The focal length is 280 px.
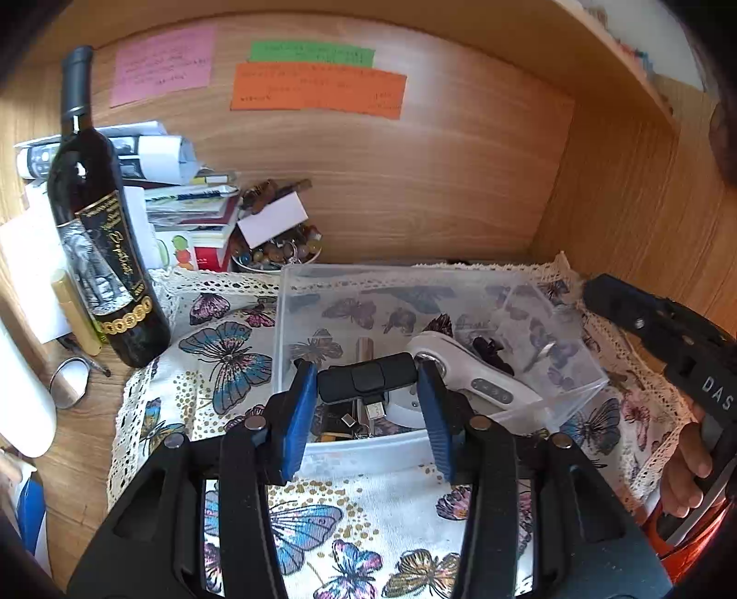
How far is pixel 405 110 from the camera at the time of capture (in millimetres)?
297

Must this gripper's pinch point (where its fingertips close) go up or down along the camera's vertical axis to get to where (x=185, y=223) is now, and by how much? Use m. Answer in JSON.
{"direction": "up", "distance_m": 0.102}

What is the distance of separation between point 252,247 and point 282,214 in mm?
48

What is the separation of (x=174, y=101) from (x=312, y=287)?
29.3 centimetres

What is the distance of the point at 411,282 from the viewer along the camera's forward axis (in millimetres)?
358

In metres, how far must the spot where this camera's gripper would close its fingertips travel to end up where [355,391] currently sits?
0.018

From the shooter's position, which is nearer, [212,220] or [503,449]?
[503,449]

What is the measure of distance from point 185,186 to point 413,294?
282 mm

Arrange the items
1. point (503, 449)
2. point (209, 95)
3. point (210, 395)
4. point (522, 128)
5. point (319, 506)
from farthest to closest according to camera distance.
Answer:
point (522, 128) → point (209, 95) → point (210, 395) → point (319, 506) → point (503, 449)

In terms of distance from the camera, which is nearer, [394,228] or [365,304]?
[365,304]

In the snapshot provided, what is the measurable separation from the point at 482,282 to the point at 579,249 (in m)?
0.194

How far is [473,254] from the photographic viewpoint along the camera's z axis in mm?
468

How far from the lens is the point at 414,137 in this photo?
12.76 inches

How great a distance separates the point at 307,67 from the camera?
237 mm

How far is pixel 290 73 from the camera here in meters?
0.236

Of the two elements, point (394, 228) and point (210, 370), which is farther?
point (394, 228)

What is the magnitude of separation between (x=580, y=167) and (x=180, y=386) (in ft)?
2.003

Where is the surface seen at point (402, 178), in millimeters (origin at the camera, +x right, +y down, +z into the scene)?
(45, -161, 358)

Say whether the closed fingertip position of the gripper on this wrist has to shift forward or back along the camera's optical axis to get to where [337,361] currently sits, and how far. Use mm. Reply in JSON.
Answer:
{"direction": "forward", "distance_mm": 118}

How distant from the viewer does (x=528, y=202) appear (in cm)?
42.4

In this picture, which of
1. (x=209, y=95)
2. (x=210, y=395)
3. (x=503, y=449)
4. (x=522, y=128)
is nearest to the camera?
(x=503, y=449)

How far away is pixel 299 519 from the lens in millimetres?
137

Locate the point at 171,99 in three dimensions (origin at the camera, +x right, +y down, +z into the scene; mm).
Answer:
(-233, -233, 208)

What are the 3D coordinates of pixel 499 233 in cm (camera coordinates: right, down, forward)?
(23.1, -11.3, 45.4)

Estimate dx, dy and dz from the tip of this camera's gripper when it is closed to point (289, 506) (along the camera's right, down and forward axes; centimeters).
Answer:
(-5.2, 10.2, 1.2)

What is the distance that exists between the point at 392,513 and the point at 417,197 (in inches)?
14.65

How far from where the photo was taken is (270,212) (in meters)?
0.273
